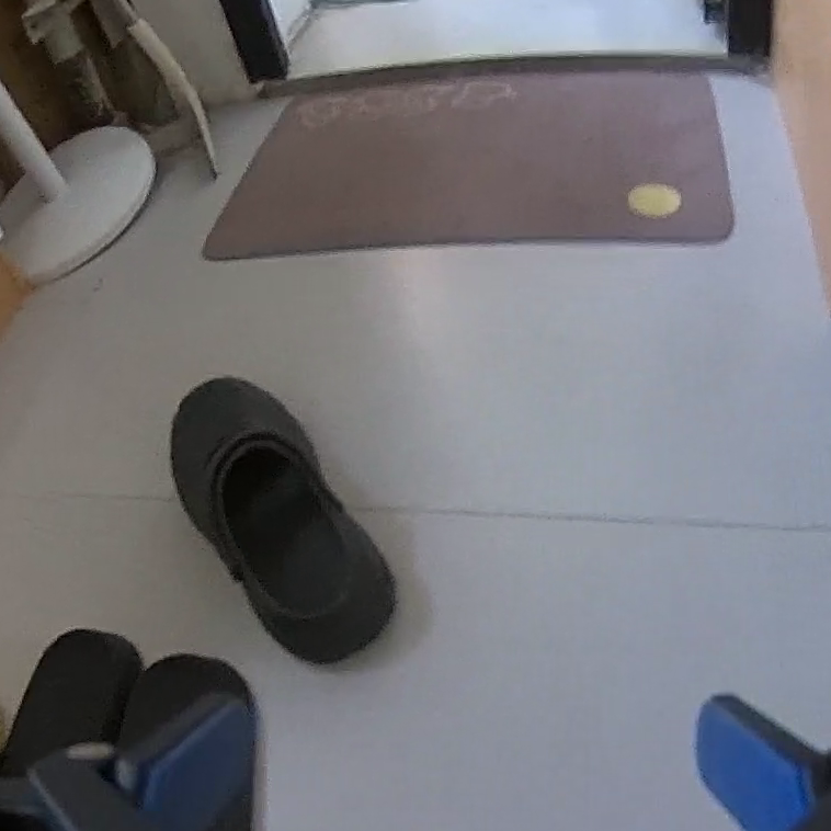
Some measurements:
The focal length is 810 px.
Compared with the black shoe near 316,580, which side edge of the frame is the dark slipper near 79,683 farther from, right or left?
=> right
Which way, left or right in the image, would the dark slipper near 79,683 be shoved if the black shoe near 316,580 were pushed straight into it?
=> left
